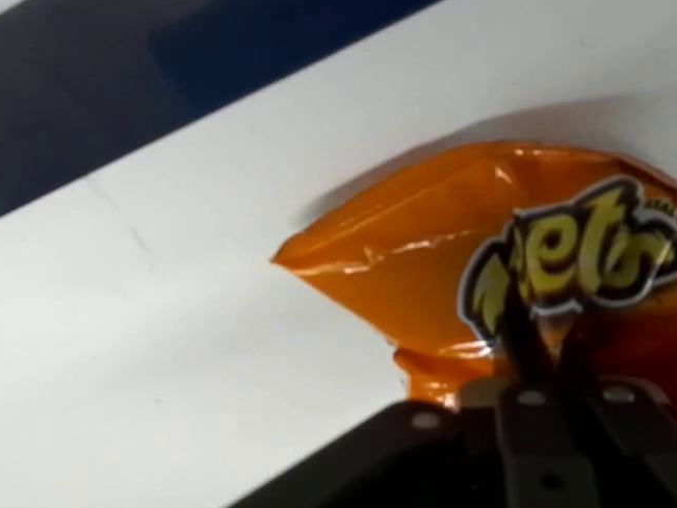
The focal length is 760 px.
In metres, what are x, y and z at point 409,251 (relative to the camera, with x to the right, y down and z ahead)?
(0.014, 0.000, 0.152)

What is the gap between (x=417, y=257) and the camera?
15.2 cm

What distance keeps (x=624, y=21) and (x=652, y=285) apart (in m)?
0.051

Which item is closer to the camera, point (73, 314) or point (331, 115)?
point (331, 115)

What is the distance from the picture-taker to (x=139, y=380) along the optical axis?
0.222 m

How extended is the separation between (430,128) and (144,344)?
0.099 meters

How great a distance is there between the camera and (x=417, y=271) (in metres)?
0.152

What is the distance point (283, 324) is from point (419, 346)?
0.062 m

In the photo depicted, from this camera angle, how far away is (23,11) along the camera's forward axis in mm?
200

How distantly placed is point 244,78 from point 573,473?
95 millimetres

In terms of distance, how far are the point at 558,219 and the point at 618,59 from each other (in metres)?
0.038

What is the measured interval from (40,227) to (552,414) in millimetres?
112

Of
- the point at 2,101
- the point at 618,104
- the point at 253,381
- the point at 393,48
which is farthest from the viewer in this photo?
the point at 253,381

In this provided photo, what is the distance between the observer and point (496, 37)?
0.467 feet

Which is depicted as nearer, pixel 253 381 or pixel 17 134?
pixel 17 134

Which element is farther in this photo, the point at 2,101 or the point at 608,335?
the point at 2,101

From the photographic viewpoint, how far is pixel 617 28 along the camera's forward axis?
145mm

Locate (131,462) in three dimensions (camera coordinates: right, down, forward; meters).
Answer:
(-0.071, 0.072, 0.265)

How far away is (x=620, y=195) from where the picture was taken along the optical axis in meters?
0.139

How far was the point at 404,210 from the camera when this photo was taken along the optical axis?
15.1cm

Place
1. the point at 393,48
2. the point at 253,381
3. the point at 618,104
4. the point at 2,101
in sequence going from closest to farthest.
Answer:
the point at 393,48
the point at 618,104
the point at 2,101
the point at 253,381

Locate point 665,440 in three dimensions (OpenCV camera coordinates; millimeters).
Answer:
(47, 27, 105)

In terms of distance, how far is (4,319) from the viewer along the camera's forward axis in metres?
0.187
